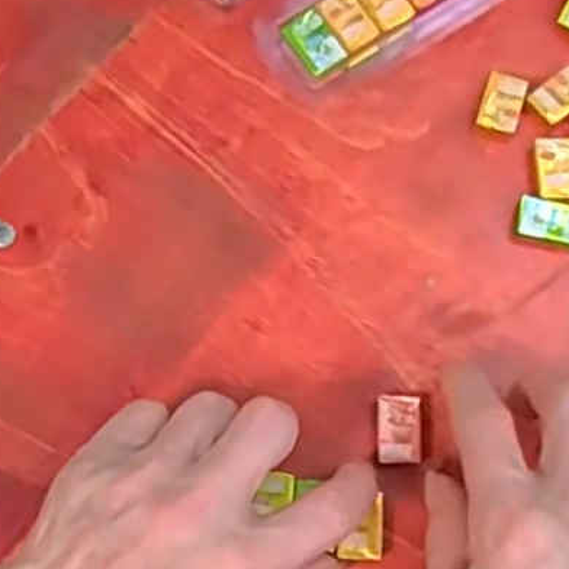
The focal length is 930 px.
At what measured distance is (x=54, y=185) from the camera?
385 millimetres

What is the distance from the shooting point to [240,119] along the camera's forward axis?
0.393 meters

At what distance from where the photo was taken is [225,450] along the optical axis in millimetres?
302

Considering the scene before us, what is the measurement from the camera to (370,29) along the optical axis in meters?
0.386

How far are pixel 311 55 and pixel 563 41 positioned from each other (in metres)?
0.110

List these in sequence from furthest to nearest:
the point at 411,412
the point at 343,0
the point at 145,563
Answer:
the point at 343,0
the point at 411,412
the point at 145,563

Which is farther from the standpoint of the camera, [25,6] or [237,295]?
[25,6]

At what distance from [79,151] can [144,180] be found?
0.031 metres

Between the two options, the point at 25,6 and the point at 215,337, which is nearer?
the point at 215,337

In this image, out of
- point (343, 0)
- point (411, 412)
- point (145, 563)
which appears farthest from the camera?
point (343, 0)

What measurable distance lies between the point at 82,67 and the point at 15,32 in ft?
0.108

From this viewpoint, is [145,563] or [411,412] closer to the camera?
[145,563]

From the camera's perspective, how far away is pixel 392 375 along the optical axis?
0.362 m

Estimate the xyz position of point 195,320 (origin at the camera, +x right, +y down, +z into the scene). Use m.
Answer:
(-0.035, 0.014, 0.368)

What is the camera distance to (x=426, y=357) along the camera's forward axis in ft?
1.196

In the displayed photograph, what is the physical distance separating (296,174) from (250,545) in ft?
0.529

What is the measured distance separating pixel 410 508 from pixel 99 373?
131mm

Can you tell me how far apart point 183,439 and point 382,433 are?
8.1 centimetres

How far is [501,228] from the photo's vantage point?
0.379 meters

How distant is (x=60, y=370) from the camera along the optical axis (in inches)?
14.33

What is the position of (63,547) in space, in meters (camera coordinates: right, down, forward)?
(-0.070, 0.084, 0.293)

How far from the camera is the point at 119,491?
0.294 metres

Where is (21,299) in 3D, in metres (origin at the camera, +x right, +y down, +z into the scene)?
(-0.105, 0.006, 0.374)
